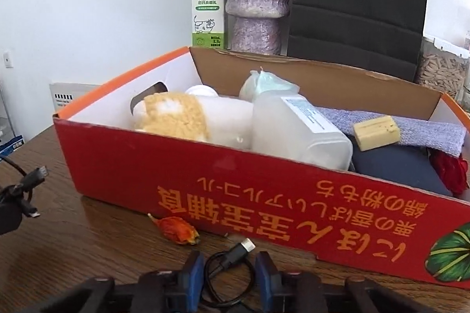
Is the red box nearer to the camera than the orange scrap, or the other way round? The red box
